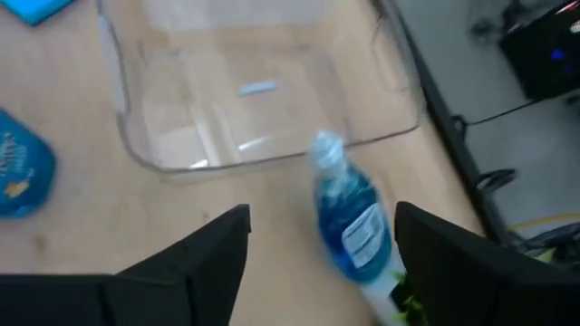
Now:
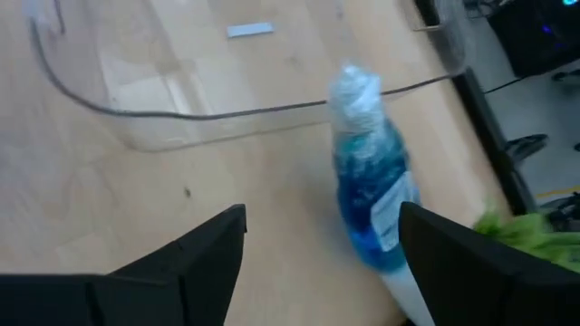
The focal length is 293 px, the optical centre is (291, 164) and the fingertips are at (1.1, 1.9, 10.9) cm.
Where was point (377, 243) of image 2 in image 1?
[350, 260]
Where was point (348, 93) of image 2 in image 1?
[320, 151]
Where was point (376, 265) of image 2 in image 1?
[354, 278]
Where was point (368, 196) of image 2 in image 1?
[340, 223]
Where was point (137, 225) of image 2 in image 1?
[166, 240]
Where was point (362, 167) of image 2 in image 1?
[334, 201]
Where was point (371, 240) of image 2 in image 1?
[345, 258]
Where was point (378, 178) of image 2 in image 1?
[347, 209]
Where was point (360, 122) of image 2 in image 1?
[329, 170]
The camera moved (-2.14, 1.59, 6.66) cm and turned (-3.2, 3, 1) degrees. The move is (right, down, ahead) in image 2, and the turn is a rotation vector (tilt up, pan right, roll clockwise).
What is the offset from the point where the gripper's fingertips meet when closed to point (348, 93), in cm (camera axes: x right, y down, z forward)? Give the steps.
Match in image 1: (320, 151)
Lens distortion: small
Corrected for the turn = (320, 151) rotated by (3.2, -3, -1) degrees = (304, 134)
Parallax in x = 304 - 348 = -44 px
Pixels from centre = 304 - 291 = 13 px
Depth = (focal length * move right - pixels from centre * move ahead) / parallax = (293 * (-2.14) - 13 * 6.66) / (-44) = (-627.02 - 86.58) / (-44) = -713.6 / (-44) = 16.2 cm
Right of the camera = (x - centre x) * depth / focal length = (348 - 291) * 16.2 / 293 = 3.2 cm
Down from the camera = (y - centre y) * depth / focal length = (93 - 164) * 16.2 / 293 = -3.9 cm
Offset = (right, down, depth) - fingertips = (3.2, -3.9, 16.2) - (1.1, 1.9, 10.9) = (2.1, -5.8, 5.3) cm
If I closed now, would that point be between the fingertips? no
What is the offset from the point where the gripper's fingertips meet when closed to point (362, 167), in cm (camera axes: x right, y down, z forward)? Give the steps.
Match in image 1: (334, 201)
Lens distortion: small
Corrected for the turn = (334, 201) rotated by (3.2, -3, -1) degrees = (319, 184)
Parallax in x = 319 - 362 = -43 px
Pixels from centre = 319 - 291 = 28 px
Depth = (focal length * move right - pixels from centre * move ahead) / parallax = (293 * (-2.14) - 28 * 6.66) / (-43) = (-627.02 - 186.48) / (-43) = -813.5 / (-43) = 18.9 cm
Right of the camera = (x - centre x) * depth / focal length = (362 - 291) * 18.9 / 293 = 4.6 cm
Down from the camera = (y - centre y) * depth / focal length = (167 - 164) * 18.9 / 293 = 0.2 cm
Offset = (right, down, depth) - fingertips = (4.6, 0.2, 18.9) - (1.1, 1.9, 10.9) = (3.5, -1.7, 8.0) cm
If I closed now, would that point be between the fingertips? no
